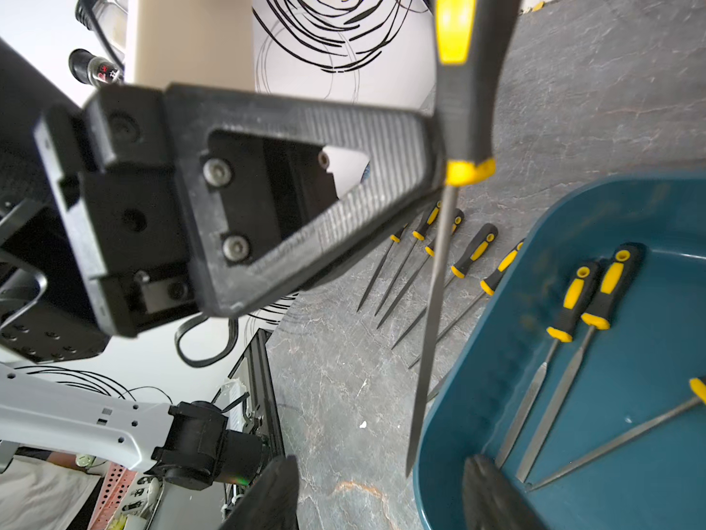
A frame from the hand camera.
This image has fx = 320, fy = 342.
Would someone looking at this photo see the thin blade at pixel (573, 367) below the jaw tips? no
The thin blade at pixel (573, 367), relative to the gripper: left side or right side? right
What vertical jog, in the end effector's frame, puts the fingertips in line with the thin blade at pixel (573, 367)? 6.3 centimetres down
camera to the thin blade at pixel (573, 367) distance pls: 23.1 centimetres
